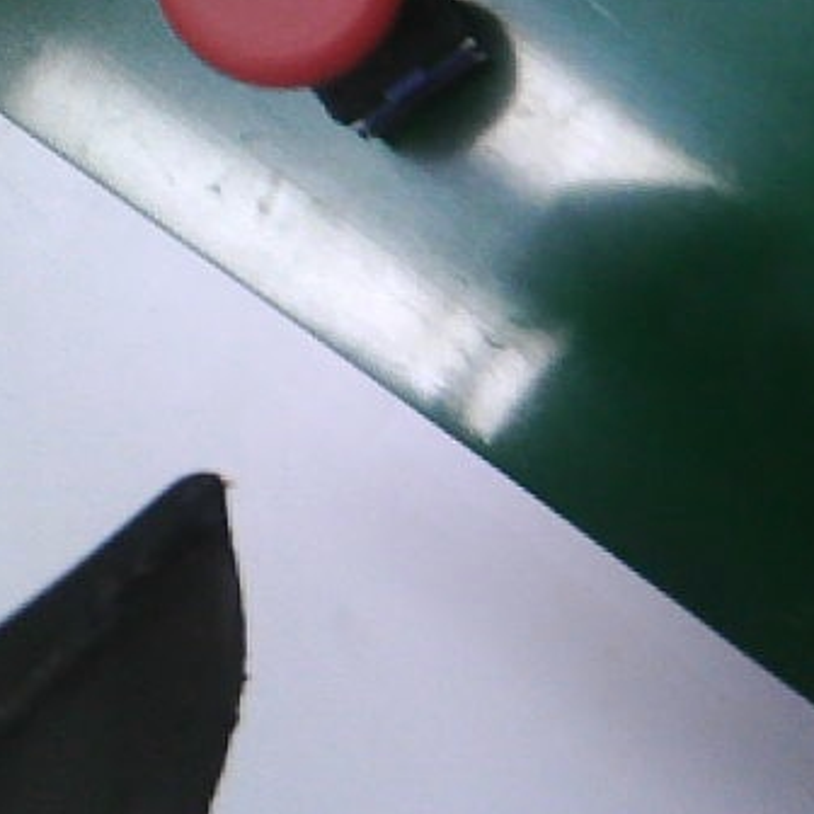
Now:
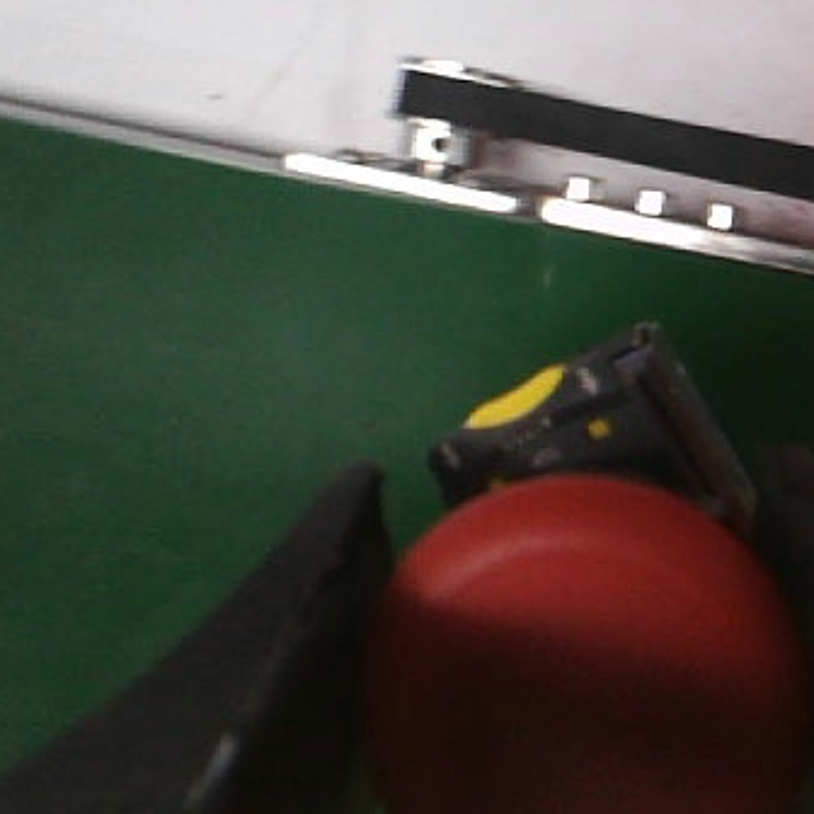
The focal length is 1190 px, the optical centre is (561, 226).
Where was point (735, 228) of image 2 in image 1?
out of view
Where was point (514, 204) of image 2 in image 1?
out of view
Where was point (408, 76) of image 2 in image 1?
out of view
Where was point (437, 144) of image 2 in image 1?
out of view
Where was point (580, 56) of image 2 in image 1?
out of view
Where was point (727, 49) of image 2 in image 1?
out of view
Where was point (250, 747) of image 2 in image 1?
on the gripper
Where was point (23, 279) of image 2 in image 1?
out of view
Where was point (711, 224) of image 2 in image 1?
out of view
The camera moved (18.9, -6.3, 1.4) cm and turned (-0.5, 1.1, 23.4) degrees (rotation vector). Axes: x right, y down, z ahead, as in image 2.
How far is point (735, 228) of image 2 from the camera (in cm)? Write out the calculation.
Match in image 1: out of view, so can't triangulate
Estimated depth ≈ 22.3 cm
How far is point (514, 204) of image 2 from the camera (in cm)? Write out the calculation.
Match in image 1: out of view, so can't triangulate
Estimated depth ≈ 22.2 cm
